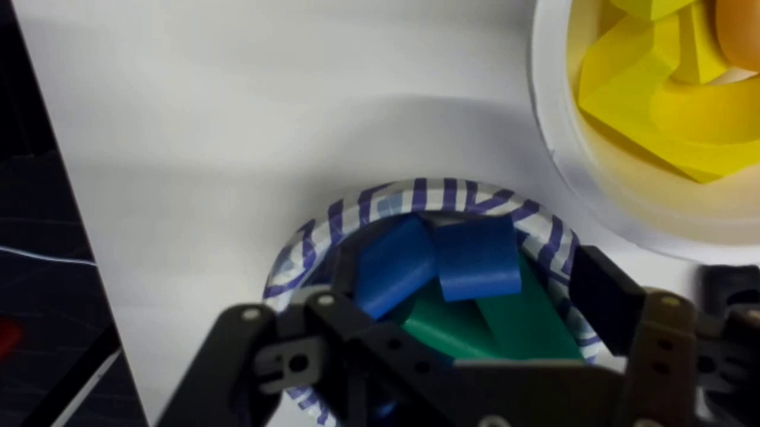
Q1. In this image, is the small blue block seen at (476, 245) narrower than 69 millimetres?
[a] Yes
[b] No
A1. a

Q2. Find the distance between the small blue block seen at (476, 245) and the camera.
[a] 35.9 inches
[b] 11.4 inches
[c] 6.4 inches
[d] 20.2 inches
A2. c

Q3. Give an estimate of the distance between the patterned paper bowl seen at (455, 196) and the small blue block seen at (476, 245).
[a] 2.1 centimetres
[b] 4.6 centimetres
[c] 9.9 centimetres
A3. a

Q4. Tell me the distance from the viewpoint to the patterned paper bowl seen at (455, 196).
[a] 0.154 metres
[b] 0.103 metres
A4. a

